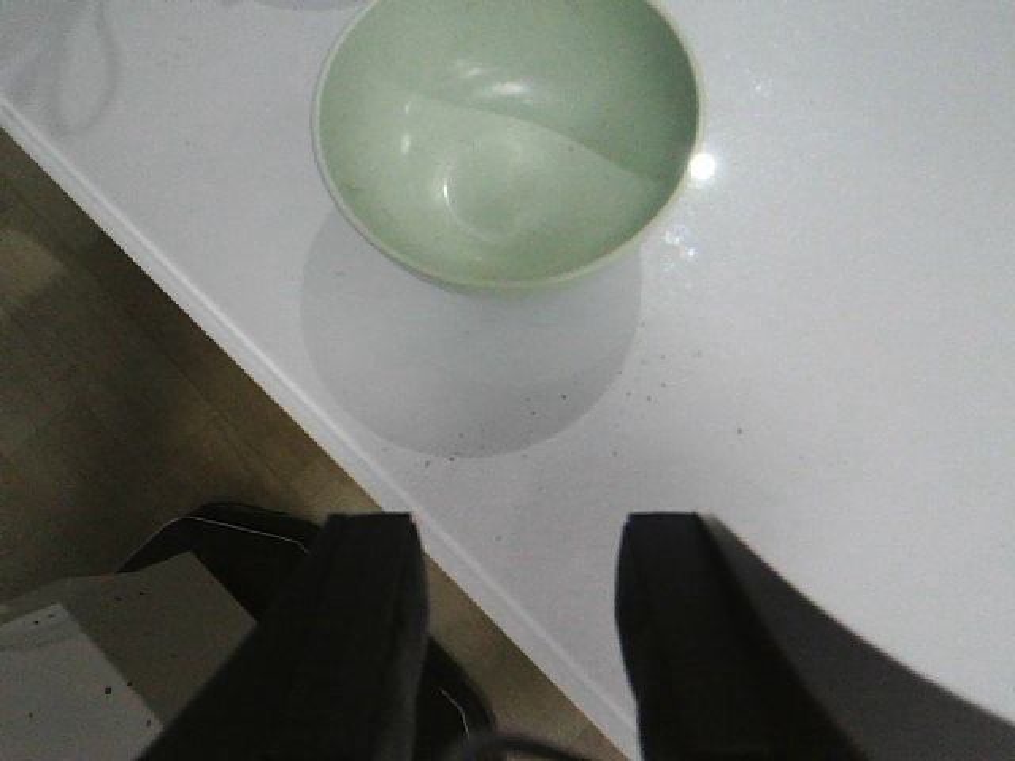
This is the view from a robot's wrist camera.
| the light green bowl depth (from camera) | 31.8 centimetres |
